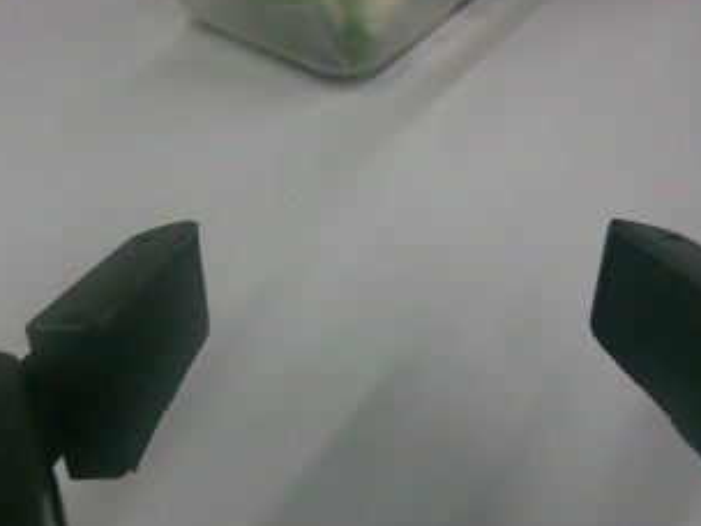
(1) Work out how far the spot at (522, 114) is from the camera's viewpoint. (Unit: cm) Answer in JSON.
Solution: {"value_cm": 19.9}
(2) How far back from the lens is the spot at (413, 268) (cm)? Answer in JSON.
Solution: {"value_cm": 16.0}
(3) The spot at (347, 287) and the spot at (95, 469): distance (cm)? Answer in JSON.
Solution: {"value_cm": 9.5}
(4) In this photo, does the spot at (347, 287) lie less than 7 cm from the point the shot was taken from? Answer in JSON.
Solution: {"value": false}
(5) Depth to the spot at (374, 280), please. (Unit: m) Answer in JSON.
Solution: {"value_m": 0.159}
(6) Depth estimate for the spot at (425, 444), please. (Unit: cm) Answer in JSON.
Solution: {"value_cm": 12.6}
